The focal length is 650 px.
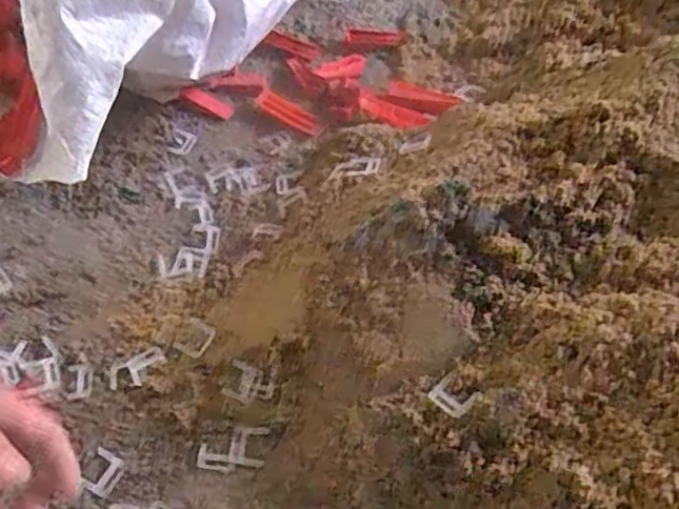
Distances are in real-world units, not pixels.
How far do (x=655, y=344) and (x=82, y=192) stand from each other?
0.539 m

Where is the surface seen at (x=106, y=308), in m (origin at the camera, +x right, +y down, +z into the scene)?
(-0.215, 0.050, 0.597)

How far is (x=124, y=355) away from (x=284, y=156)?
267 mm

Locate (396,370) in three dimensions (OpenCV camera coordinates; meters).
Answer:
(0.044, 0.090, 0.501)

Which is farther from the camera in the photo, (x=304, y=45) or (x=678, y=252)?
(x=304, y=45)

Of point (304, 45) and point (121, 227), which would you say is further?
point (304, 45)

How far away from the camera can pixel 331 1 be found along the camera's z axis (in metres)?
0.846

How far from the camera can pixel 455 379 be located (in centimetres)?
49.3

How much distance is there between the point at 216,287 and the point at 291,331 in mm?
102

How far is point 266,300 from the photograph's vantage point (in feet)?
1.843

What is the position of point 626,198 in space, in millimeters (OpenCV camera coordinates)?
(243, -48, 548)

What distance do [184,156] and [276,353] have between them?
26.8 cm

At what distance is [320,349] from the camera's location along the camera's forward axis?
0.529 m

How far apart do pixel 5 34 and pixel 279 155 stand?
31.4 centimetres

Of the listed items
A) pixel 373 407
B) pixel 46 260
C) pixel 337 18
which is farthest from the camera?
pixel 337 18

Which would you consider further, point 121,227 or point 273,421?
point 121,227

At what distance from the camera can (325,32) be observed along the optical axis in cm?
81.3

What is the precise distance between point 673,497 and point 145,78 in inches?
22.96

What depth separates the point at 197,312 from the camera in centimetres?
59.0

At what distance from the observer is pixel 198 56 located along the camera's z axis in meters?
0.625

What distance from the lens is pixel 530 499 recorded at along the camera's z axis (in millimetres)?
446

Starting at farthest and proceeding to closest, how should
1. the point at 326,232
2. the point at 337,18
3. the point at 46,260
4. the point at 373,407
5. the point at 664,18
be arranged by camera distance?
the point at 337,18 → the point at 664,18 → the point at 46,260 → the point at 326,232 → the point at 373,407

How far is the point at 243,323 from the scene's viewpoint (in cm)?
56.7
